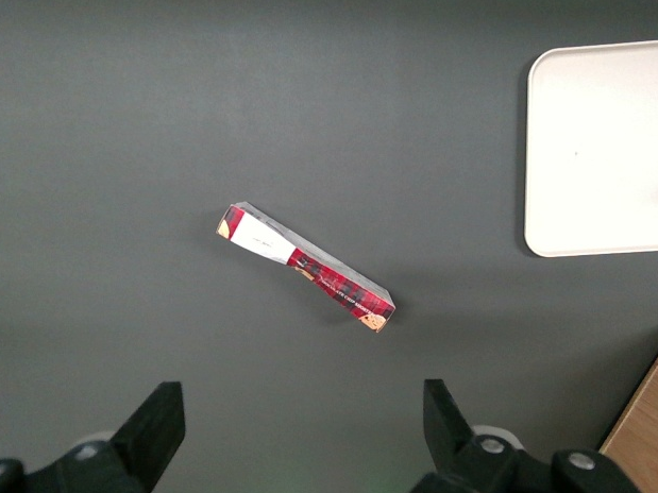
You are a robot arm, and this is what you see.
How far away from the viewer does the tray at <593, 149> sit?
The depth of the tray at <593, 149> is 0.539 m.
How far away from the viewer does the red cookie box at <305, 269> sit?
The depth of the red cookie box at <305, 269> is 0.494 m.
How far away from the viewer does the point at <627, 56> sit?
The depth of the point at <627, 56> is 0.516 m.
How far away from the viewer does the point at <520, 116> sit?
The depth of the point at <520, 116> is 0.536 m.
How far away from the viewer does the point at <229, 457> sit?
The depth of the point at <229, 457> is 0.653 m.
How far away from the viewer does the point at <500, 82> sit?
The depth of the point at <500, 82> is 0.530 m.
